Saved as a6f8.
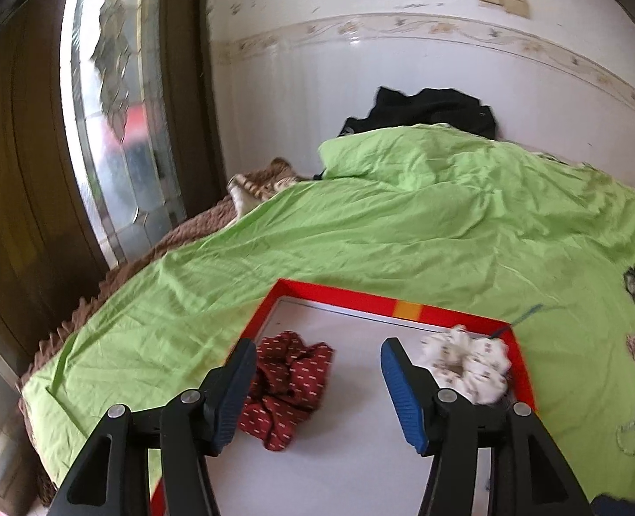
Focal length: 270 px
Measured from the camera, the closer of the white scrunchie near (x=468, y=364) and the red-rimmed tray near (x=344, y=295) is the white scrunchie.
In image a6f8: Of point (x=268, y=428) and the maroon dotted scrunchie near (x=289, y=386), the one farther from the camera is the maroon dotted scrunchie near (x=289, y=386).
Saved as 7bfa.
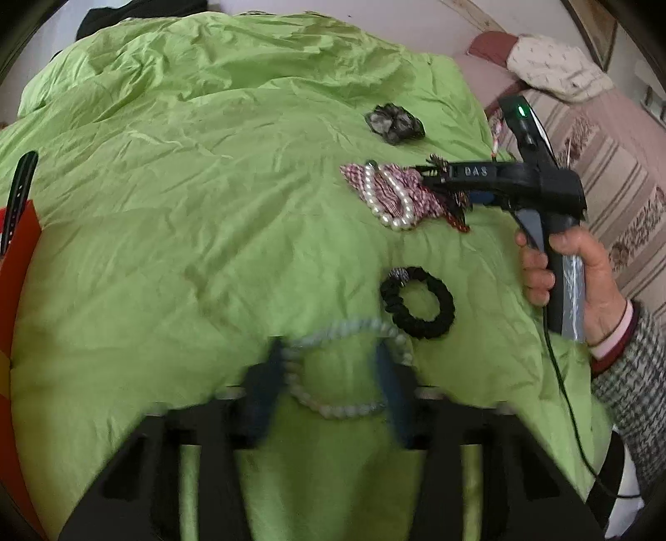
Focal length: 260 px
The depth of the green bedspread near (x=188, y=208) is 14.7 centimeters.
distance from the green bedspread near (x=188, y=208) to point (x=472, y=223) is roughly 28.3 centimeters
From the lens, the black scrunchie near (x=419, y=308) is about 15.4 centimeters away.
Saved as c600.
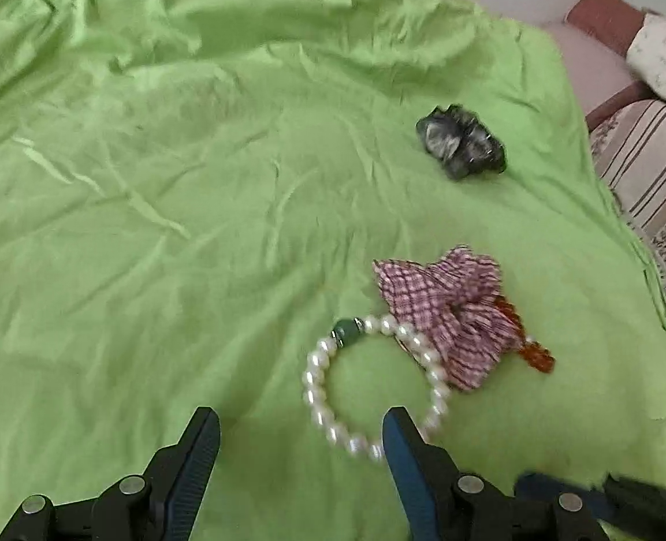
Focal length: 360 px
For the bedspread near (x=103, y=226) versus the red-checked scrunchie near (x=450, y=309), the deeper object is the red-checked scrunchie.
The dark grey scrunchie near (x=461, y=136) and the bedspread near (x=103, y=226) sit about 31.6 centimeters from each other.
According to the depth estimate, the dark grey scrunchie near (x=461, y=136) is 32.2 centimeters from the camera.
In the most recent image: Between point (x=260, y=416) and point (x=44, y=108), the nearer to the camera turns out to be point (x=260, y=416).
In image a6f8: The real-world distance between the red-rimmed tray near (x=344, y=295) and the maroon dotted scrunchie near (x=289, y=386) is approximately 11.8 centimeters.
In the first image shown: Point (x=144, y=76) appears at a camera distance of 56.8 centimeters.
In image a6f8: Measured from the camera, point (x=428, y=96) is 59.6 centimeters away.
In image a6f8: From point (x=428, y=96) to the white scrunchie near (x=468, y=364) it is 70.4 centimeters.
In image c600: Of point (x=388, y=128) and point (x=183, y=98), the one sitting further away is point (x=388, y=128).
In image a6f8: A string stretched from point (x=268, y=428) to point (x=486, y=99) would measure 91.2 centimeters.
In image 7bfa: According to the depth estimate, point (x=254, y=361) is 10.5 centimeters from the camera.
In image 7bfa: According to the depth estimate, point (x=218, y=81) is 29.1 centimeters from the camera.
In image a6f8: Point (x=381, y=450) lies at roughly 15.2 centimeters from the camera.
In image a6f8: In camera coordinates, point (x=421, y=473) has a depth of 13.3 centimeters.
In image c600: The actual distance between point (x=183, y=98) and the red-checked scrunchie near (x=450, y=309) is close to 24.1 centimeters.
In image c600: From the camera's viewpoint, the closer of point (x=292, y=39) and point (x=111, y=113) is point (x=111, y=113).
